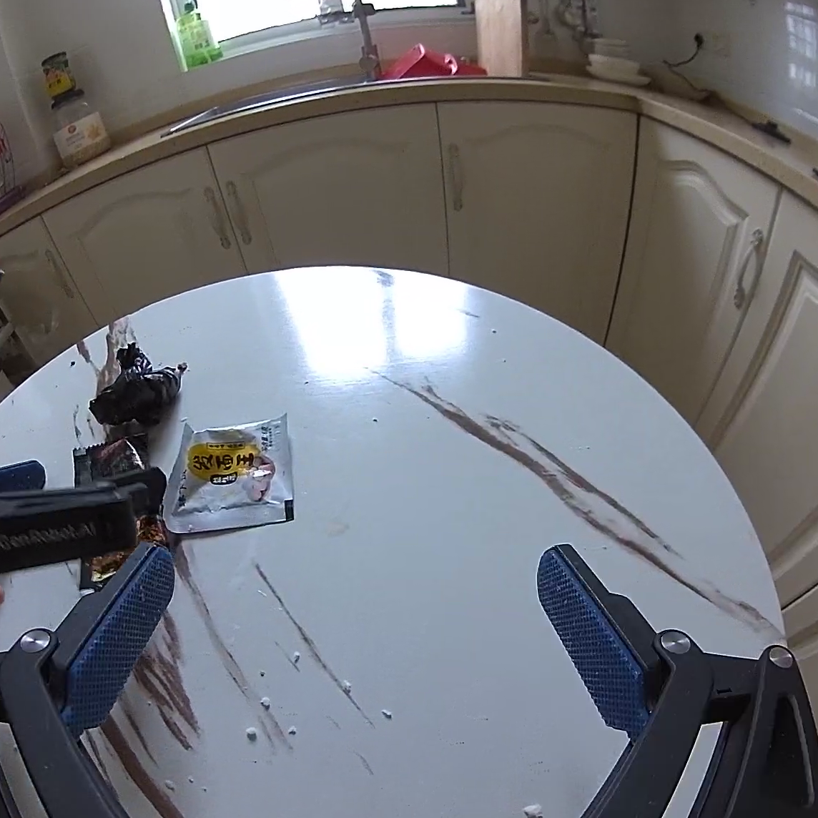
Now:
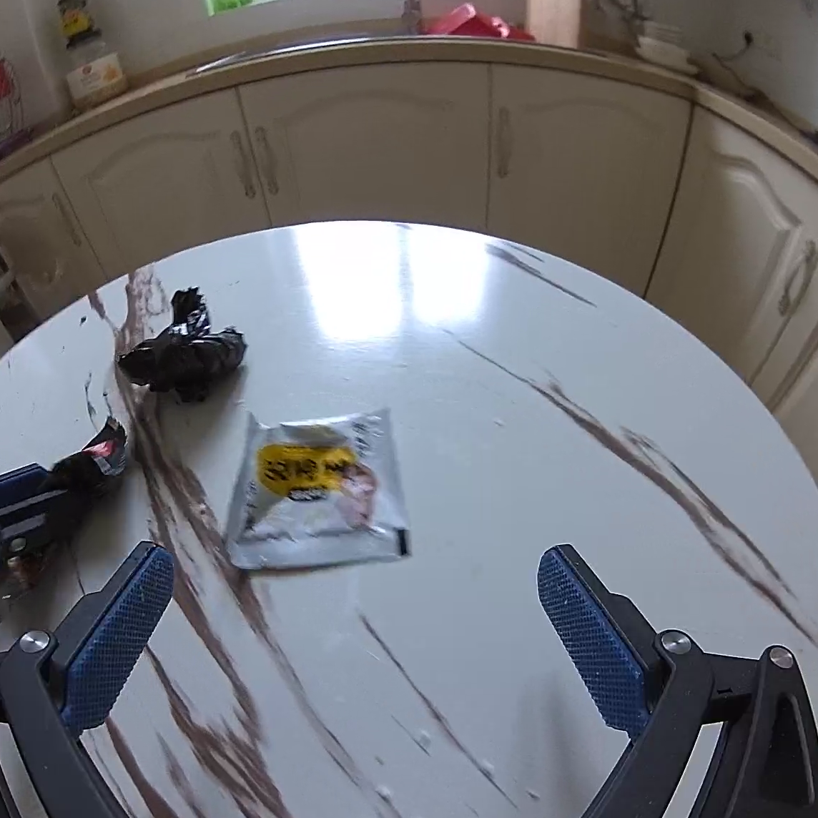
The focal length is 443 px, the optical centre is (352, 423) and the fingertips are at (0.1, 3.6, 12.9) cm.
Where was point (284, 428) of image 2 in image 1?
[209, 432]
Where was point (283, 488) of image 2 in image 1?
[206, 475]
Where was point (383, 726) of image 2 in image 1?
[267, 647]
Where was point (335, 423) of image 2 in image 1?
[247, 427]
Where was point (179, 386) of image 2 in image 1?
[139, 413]
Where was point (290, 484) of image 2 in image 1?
[212, 472]
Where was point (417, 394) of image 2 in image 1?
[314, 403]
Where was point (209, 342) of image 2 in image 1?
[156, 376]
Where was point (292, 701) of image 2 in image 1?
[203, 628]
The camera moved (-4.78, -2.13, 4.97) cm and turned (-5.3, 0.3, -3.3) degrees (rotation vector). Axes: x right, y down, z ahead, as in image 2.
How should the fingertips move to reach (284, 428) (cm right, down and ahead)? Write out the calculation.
Match in image 1: (209, 432)
Lens distortion: too large to triangulate
Depth by eye ≈ 16.5 cm
Right of the camera = (x - centre x) · depth / focal length = (284 - 352) · 16.5 / 443 = -2.5 cm
Down from the camera = (y - centre y) · depth / focal length = (428 - 423) · 16.5 / 443 = 0.2 cm
Offset = (right, down, depth) - fingertips = (-2.5, 0.2, 16.5) - (0.1, 3.6, 12.9) = (-2.6, -3.4, 3.6) cm
Between the fingers? no
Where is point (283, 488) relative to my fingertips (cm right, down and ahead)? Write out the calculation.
Match in image 1: (206, 475)
Lens distortion: too large to triangulate
Depth by eye ≈ 15.7 cm
Right of the camera = (x - centre x) · depth / focal length = (283 - 352) · 15.7 / 443 = -2.4 cm
Down from the camera = (y - centre y) · depth / focal length = (488 - 423) · 15.7 / 443 = 2.3 cm
Offset = (right, down, depth) - fingertips = (-2.4, 2.3, 15.7) - (0.1, 3.6, 12.9) = (-2.5, -1.3, 2.8) cm
Between the fingers? no
